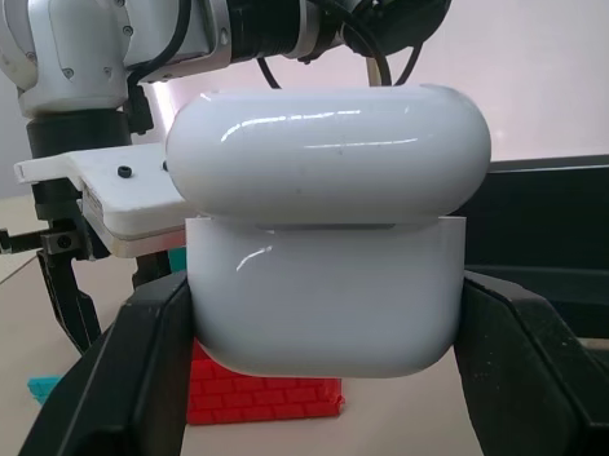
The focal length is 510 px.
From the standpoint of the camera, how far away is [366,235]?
0.085 m

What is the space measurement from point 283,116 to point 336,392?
0.165m

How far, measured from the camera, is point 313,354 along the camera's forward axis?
0.286 ft

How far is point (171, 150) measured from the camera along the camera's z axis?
0.077 metres

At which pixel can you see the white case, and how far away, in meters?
[329, 234], 0.085 meters

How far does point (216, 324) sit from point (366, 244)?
0.029 meters

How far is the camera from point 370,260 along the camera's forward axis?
8.5cm

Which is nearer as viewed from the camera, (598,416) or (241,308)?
(598,416)

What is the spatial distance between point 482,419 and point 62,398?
0.207ft

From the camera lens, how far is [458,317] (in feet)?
0.295

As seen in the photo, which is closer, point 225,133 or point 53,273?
point 225,133

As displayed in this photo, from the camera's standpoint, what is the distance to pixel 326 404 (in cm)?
21.0

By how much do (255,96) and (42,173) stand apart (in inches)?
6.84

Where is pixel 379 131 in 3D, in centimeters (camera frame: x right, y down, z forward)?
(1.1, -1.4, 7.4)

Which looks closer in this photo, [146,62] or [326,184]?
[326,184]

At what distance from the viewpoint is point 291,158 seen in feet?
0.244

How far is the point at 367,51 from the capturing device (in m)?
0.298

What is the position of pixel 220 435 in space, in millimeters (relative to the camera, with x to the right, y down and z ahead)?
(-36, 88, 209)
